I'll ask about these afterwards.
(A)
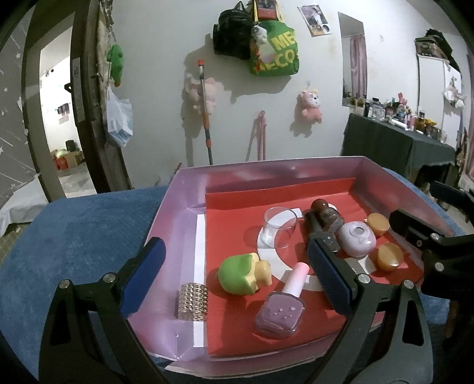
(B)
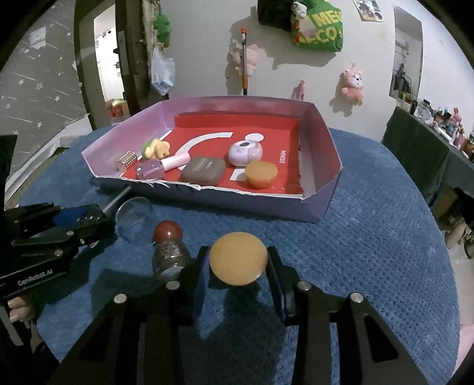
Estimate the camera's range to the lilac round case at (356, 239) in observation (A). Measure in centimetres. ~16.8 cm
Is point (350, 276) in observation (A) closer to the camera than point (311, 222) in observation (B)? yes
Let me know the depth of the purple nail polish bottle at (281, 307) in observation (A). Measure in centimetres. ~11.8 cm
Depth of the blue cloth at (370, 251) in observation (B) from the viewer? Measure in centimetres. ~14.1 cm
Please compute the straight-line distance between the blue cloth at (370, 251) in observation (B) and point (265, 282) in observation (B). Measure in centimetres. ~11.2 cm
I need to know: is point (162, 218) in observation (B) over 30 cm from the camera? no
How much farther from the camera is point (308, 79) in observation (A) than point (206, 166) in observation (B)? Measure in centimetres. 86.4 cm
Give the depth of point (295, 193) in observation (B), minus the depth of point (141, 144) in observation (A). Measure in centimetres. -101.1 cm
